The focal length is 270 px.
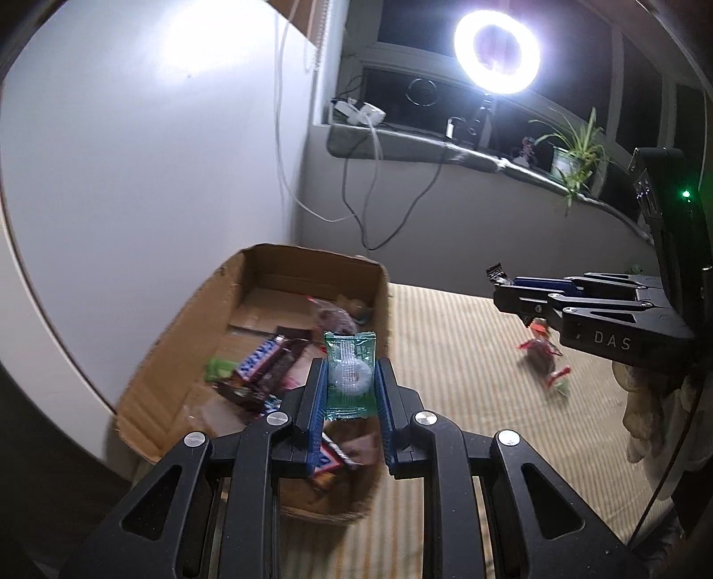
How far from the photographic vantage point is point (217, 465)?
0.059m

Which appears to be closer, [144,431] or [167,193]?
[144,431]

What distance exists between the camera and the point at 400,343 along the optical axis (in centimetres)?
30.1

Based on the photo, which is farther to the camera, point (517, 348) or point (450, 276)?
point (450, 276)

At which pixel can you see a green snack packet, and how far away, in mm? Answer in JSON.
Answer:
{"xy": [349, 377], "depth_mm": 116}

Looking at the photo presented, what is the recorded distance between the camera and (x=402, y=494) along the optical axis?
0.165m

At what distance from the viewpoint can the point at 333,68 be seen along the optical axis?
598 mm

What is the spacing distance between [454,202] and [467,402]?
20.78 inches

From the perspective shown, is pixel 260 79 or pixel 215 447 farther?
pixel 260 79

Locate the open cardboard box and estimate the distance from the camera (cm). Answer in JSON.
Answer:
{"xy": [187, 339], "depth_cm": 20.9}

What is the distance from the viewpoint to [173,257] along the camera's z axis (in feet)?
0.666

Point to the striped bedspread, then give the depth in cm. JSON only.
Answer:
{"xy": [446, 356], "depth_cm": 28.9}

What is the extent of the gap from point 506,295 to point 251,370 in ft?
0.603

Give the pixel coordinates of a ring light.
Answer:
(497, 51)

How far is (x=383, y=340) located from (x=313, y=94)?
581 millimetres

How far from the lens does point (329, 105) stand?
0.675 meters

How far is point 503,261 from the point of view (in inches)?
27.34

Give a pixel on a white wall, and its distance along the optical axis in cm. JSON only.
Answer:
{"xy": [156, 178], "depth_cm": 15.6}

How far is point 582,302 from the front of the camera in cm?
10.7

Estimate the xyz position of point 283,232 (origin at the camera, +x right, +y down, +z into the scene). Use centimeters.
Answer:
(-14.0, -13.1, 54.6)

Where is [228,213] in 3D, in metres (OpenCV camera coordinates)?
(-0.147, -0.099, 0.296)

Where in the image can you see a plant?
[575,152]

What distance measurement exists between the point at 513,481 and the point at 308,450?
0.056 meters
